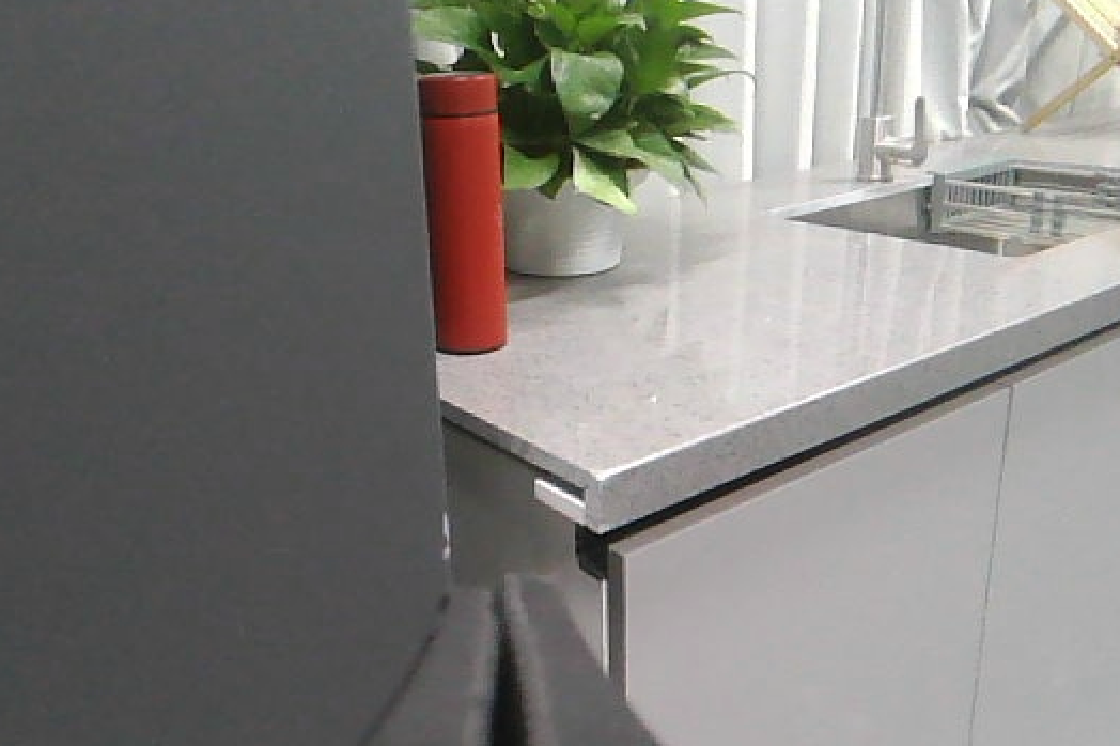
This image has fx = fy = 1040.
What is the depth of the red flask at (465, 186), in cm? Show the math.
Actual size ≈ 24.2 cm
Endpoints: (457, 73), (477, 353)
Size in the image = √((477 - 457)² + (353 - 73)²) = 281 px
Distance from the camera = focal length × actual size / size in the image = 1040 × 24.2 / 281 = 89.6 cm
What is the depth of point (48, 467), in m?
0.37
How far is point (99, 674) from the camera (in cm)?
40.8
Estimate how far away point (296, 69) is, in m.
0.39
